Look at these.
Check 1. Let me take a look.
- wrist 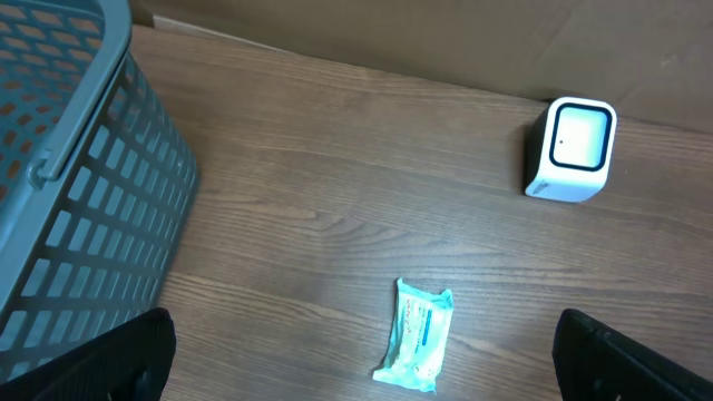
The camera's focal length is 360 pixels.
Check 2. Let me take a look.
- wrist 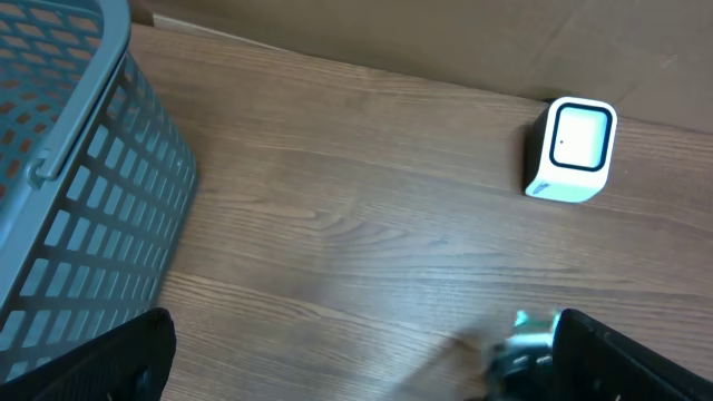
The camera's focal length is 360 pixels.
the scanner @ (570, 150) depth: 18.4 in
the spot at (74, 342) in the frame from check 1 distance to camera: 12.2 in
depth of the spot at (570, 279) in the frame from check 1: 19.3 in
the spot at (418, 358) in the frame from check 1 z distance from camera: 17.0 in
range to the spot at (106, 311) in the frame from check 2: 13.7 in
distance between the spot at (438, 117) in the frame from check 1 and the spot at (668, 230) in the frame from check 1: 14.4 in
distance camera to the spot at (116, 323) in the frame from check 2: 14.6 in
